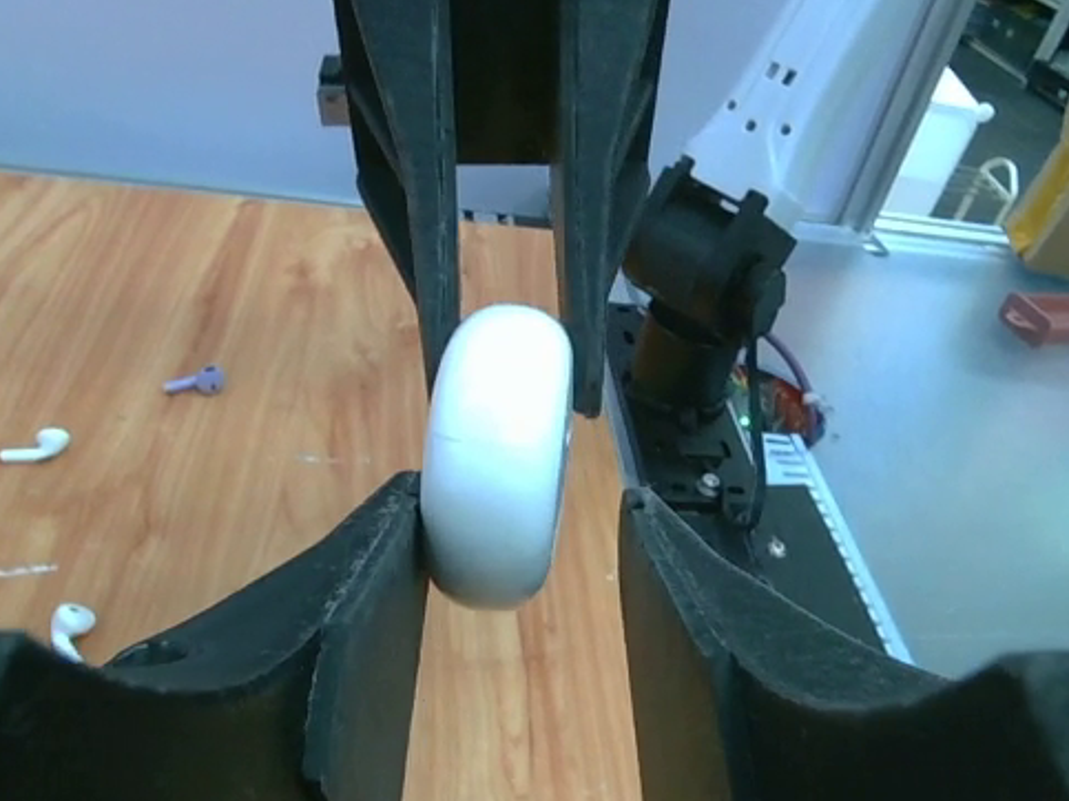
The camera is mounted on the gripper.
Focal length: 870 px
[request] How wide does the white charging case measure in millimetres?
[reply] Somewhere near 20 mm.
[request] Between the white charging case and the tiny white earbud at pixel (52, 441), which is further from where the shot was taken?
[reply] I think the tiny white earbud.
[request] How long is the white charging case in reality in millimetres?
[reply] 46 mm end to end.
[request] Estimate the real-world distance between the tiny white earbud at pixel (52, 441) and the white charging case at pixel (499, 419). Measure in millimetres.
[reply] Roughly 396 mm in a straight line.
